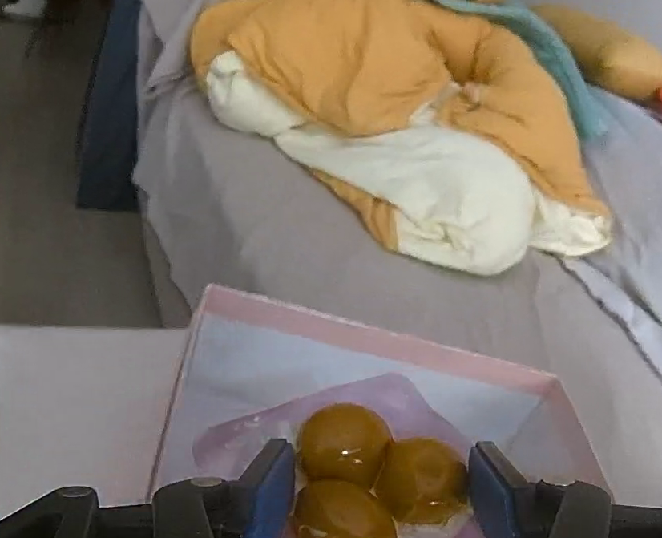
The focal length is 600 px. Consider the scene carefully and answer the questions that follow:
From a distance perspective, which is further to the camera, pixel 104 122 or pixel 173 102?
pixel 104 122

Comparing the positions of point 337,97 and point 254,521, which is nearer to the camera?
point 254,521

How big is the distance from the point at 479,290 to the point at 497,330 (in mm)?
71

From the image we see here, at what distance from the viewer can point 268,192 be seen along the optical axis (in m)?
0.788

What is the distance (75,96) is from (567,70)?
1849 mm

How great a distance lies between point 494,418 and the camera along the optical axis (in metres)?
0.318

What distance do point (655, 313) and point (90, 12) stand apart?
101.69 inches

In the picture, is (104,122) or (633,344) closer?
(633,344)

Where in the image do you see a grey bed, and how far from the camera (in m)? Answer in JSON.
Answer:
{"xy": [323, 248], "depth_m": 0.691}

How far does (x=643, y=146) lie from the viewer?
35.77 inches

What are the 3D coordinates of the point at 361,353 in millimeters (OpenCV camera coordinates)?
(15, 42, 293)

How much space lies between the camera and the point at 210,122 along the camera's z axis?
97.8 centimetres

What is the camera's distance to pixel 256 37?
0.865 meters

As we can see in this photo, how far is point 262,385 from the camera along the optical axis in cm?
29.2

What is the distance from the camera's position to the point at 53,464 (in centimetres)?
23.4

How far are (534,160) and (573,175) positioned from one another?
0.315 feet

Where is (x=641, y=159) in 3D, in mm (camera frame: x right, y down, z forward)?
(517, -193, 905)

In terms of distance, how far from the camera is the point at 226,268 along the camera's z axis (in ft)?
2.375
